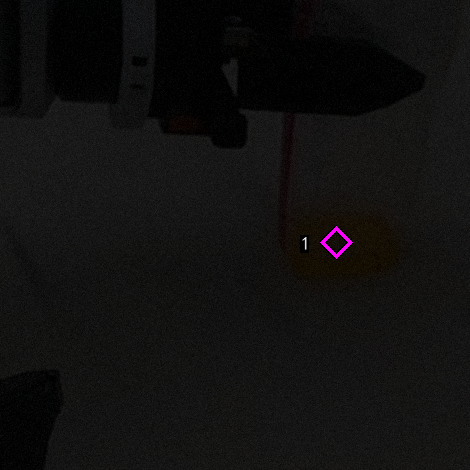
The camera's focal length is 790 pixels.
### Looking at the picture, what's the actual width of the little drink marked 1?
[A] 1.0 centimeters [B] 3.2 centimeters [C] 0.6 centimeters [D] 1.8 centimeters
[B]

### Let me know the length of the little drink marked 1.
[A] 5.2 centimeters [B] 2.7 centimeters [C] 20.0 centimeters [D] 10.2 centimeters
[A]

